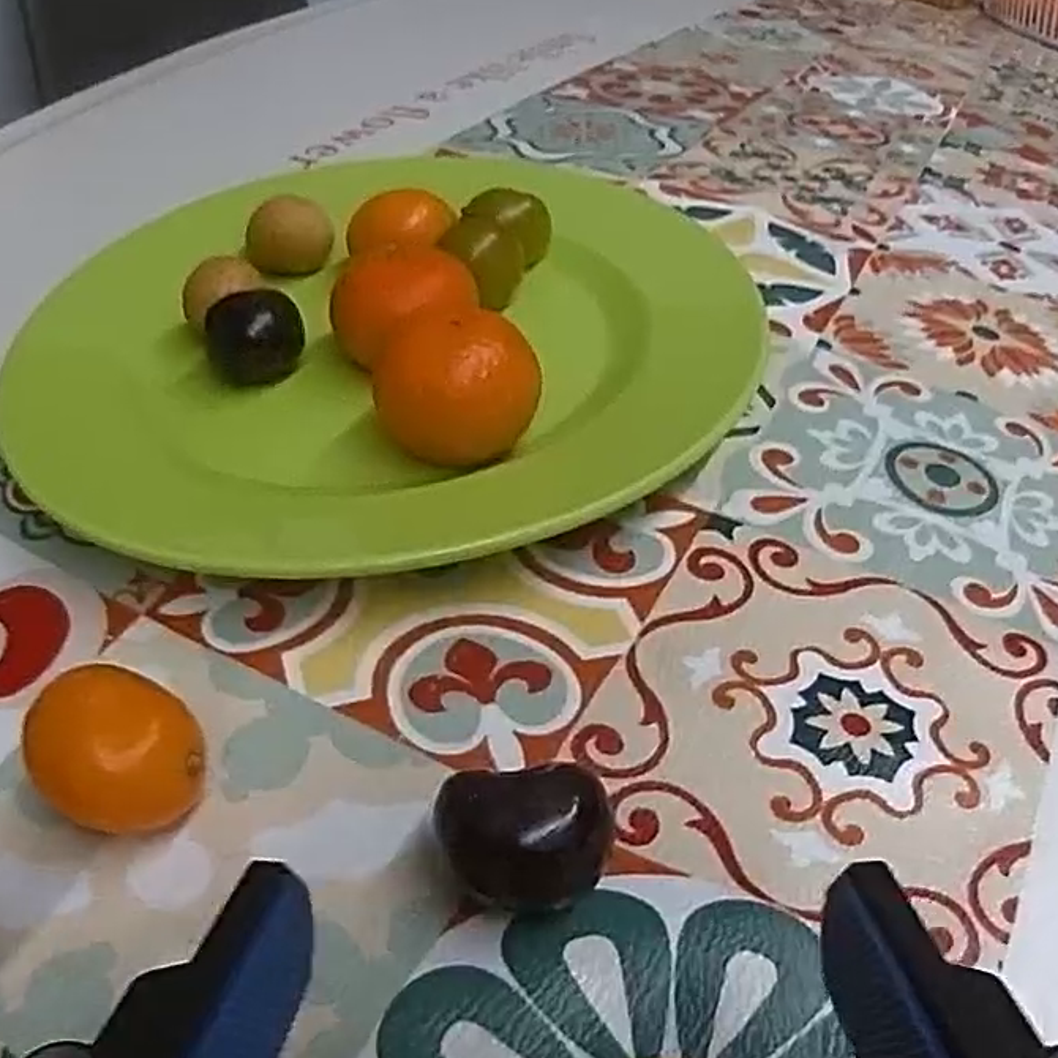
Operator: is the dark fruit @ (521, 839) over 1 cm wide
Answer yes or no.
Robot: Yes.
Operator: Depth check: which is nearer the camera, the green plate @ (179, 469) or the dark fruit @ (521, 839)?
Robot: The dark fruit.
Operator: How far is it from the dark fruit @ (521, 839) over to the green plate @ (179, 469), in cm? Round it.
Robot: 13 cm.
